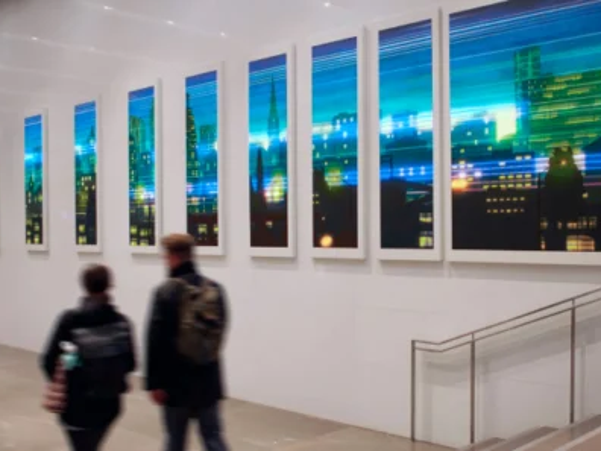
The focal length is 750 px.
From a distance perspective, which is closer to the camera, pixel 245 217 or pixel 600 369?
pixel 600 369

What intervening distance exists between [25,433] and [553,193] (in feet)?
17.0

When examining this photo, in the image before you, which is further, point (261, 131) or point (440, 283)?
point (261, 131)

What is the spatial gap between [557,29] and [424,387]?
3169 mm

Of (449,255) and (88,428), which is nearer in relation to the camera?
(88,428)

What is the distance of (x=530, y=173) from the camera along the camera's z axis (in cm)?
567

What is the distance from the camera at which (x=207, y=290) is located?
4.19 meters

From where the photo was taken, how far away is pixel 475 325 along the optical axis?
6.06 meters

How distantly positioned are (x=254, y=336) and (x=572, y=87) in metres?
4.29

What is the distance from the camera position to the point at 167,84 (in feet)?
30.0

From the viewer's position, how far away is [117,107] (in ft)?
32.9

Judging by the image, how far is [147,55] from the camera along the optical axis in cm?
943

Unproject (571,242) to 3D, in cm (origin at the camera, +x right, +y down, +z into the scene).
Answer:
(202, 12, 543)

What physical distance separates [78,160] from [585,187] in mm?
7578

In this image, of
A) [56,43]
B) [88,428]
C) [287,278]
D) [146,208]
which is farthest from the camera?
[56,43]

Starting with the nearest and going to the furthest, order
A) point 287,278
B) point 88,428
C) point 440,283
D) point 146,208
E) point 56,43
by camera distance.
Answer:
point 88,428, point 440,283, point 287,278, point 146,208, point 56,43

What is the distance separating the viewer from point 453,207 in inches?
244

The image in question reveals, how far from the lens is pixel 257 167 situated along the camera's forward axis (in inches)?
311

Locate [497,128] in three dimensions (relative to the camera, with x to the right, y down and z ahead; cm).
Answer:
(157, -78, 586)

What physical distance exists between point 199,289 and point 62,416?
3.09ft

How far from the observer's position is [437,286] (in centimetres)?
635

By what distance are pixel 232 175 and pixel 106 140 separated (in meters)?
2.79

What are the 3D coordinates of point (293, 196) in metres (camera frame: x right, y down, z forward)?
(-0.07, -0.29, 7.53)
